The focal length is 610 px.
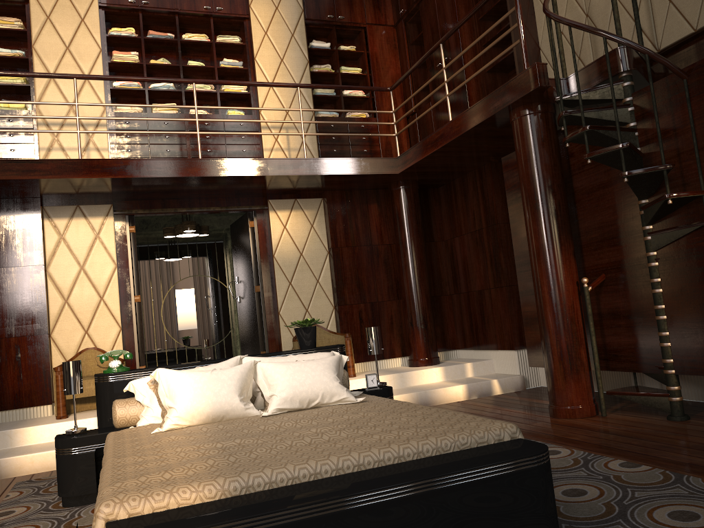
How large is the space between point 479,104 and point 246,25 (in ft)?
10.3

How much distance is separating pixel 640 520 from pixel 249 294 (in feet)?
15.9

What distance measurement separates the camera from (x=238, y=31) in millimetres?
6799

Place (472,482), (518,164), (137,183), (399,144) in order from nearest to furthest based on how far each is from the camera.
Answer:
(472,482)
(518,164)
(137,183)
(399,144)

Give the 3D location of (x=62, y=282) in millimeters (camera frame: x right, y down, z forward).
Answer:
(-2620, 171, 5512)

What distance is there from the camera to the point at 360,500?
174 centimetres

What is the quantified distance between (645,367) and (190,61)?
5129 millimetres

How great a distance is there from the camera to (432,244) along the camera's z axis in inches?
267

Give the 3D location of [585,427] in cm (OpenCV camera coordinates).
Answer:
(146, 102, 382)

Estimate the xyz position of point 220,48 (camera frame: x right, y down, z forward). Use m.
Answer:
(-1.42, -2.33, 6.59)

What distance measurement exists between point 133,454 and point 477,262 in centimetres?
446

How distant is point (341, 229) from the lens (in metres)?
6.44

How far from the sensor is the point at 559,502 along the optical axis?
2439mm

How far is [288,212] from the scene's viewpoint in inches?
250

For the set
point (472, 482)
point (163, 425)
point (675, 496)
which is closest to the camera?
point (472, 482)

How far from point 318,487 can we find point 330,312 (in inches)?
179

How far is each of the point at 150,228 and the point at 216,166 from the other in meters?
2.39

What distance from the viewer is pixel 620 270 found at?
4.09 metres

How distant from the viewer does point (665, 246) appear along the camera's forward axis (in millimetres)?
3741

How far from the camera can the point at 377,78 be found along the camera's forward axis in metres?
6.98

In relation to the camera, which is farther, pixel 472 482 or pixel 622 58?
pixel 622 58

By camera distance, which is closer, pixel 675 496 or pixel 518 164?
pixel 675 496

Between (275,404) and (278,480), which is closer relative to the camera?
(278,480)
